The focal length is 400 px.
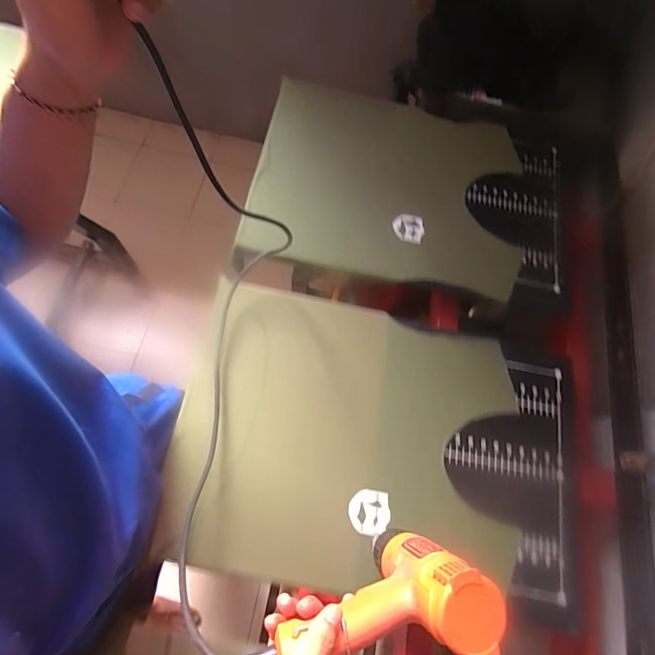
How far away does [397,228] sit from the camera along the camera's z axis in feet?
2.326

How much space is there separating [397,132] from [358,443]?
58.4cm

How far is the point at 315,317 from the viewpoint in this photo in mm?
653

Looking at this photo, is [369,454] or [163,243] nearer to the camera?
[369,454]

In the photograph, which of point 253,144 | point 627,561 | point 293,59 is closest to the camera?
point 627,561

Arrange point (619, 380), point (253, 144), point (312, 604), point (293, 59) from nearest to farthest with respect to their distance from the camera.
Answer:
point (312, 604) → point (619, 380) → point (293, 59) → point (253, 144)

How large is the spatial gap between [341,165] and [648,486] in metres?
0.734

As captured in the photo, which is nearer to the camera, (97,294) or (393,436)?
(393,436)

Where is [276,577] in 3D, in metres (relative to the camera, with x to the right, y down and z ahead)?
(-0.064, 0.317, 0.503)

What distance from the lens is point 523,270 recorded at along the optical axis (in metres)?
0.705

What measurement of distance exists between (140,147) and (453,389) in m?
1.588

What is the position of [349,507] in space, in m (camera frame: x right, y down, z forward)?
(0.030, 0.252, 0.557)

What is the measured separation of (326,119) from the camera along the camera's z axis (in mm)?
780

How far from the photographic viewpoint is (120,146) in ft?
5.302

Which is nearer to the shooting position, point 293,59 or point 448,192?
point 448,192

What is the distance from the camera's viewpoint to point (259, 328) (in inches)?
25.37

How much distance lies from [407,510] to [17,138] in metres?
0.600

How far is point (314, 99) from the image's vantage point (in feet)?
2.509

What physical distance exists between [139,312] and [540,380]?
1295mm

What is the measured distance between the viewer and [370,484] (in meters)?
0.574

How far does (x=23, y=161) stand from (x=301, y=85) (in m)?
0.573

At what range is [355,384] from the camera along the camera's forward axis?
63.6 cm

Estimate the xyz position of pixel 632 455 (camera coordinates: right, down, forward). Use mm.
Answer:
(447, 187, 583)
